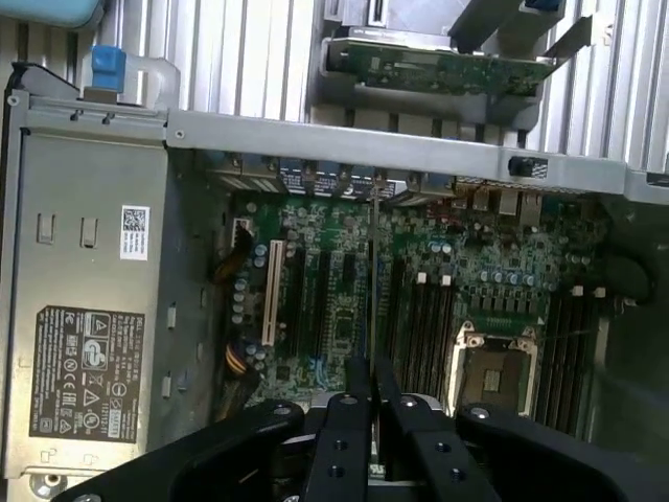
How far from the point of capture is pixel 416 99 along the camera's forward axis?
0.358 meters

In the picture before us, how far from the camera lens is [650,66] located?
380 mm

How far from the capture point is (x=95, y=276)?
0.196m

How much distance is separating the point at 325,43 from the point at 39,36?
0.242 metres

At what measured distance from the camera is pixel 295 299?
35.1 cm

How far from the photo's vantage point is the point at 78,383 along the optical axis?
19.8 centimetres

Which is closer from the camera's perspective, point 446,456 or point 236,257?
point 446,456

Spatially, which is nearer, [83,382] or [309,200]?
[83,382]

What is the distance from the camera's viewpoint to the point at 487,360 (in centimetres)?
36.4

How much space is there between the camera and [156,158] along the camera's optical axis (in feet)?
0.639

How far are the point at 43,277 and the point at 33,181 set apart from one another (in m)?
0.045

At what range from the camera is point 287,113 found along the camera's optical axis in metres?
0.359

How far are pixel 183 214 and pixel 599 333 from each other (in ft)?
1.195

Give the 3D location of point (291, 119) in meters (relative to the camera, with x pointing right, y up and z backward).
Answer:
(-0.037, 0.119, -0.359)

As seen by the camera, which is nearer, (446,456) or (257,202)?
(446,456)

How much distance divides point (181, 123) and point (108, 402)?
0.457ft

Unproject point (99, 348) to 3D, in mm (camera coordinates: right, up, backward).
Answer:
(-113, -45, -198)
